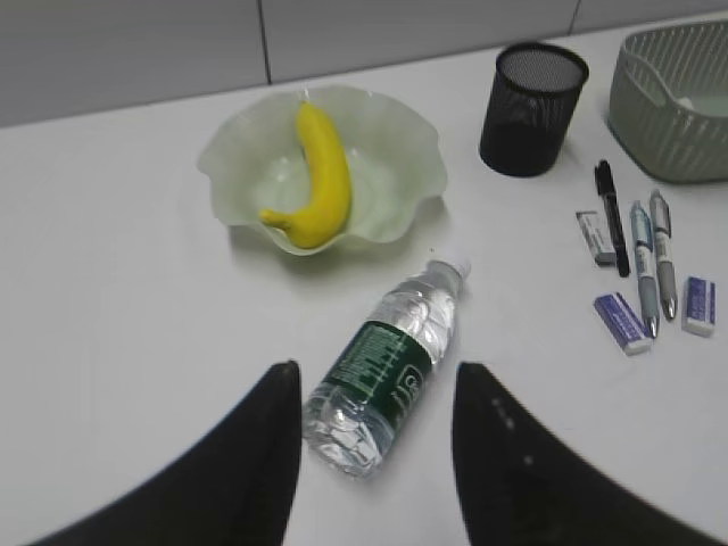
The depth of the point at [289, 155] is 54.8 centimetres.
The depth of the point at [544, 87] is 51.4 centimetres.
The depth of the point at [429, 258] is 47.8 centimetres.
